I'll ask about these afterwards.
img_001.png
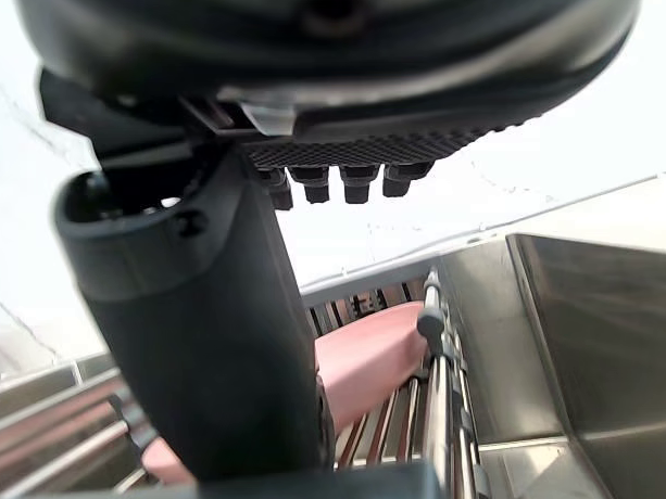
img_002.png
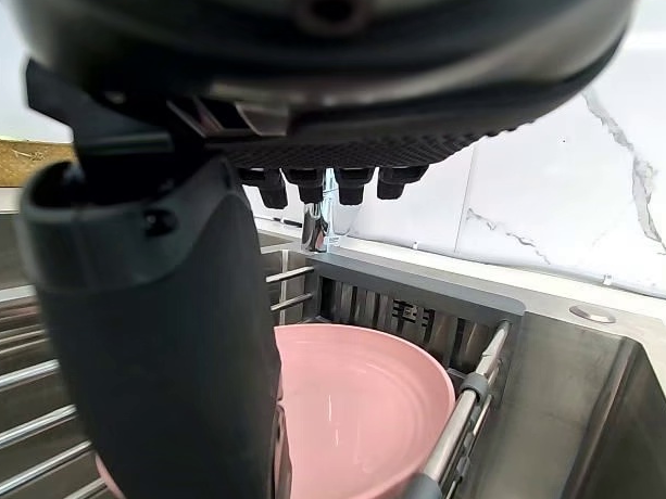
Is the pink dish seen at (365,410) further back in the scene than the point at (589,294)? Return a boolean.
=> false
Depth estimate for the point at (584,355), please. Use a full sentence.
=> The estimated depth of the point at (584,355) from the camera is 21.8 cm.
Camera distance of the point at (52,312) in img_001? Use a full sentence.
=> In camera coordinates, the point at (52,312) in img_001 has a depth of 72.5 cm.
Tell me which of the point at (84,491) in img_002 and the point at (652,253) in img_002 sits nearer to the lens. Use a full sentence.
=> Looking at the point at (84,491) in img_002 and the point at (652,253) in img_002, what sits nearer the lens is the point at (84,491) in img_002.
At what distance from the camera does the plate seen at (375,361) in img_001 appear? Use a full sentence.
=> The photo places the plate seen at (375,361) in img_001 at a depth of 14.2 cm.
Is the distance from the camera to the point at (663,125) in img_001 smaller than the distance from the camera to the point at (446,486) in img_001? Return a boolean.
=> false
